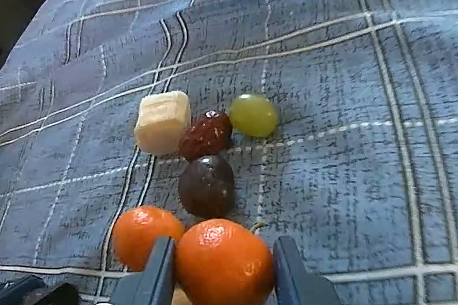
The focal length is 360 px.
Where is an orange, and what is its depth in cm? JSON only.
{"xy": [224, 271], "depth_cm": 10.2}
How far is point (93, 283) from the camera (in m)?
0.176
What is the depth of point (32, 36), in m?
0.494
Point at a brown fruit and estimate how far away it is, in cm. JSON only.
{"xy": [208, 136], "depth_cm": 18.1}
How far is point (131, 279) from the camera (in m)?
0.094
